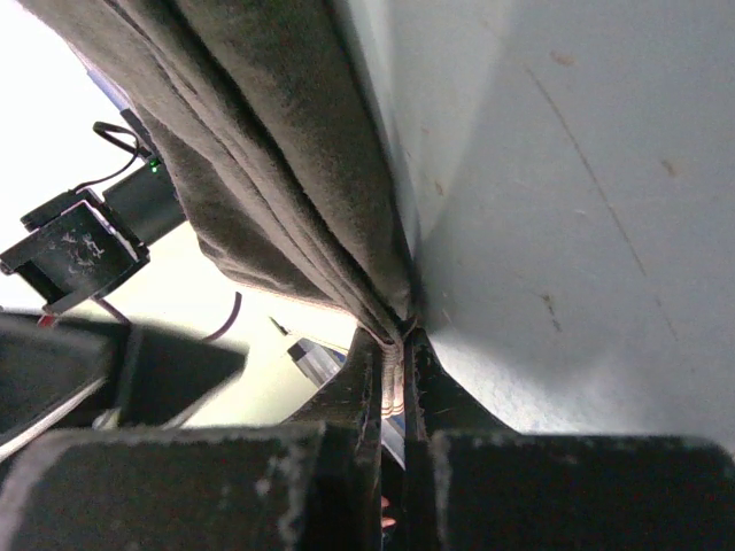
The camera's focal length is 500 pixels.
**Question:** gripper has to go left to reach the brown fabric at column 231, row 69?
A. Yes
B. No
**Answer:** A.

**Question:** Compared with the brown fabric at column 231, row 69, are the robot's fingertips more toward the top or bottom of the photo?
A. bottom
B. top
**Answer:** A.

